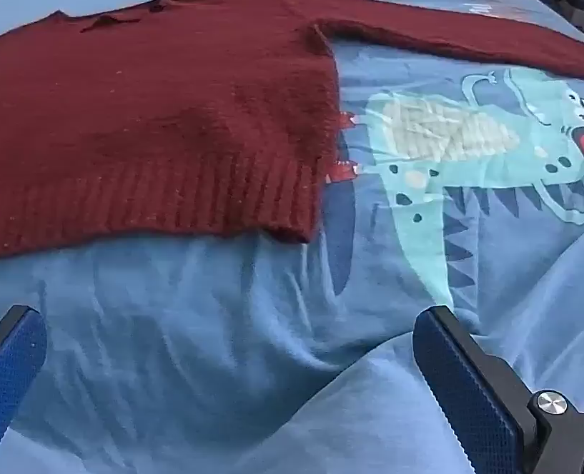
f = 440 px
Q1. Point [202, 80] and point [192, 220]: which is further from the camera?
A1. point [202, 80]

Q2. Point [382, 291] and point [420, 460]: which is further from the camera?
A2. point [382, 291]

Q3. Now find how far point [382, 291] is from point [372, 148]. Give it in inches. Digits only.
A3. 5.4

